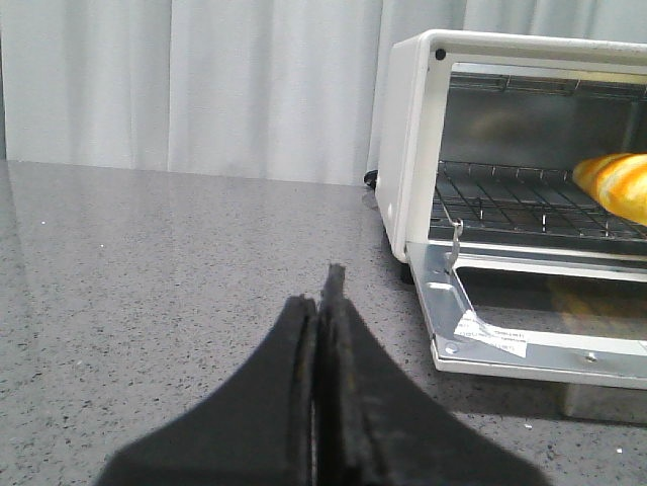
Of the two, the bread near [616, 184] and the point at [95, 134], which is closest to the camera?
The bread near [616, 184]
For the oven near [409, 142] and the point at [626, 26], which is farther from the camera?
The point at [626, 26]
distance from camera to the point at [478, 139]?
60.4 centimeters
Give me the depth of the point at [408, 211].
39.3 centimeters
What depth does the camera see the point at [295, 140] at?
76.4 centimeters
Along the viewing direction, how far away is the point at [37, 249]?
45.2 centimeters
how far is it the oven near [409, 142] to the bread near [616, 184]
15.8 centimeters
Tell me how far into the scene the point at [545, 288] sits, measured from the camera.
43.4 centimeters
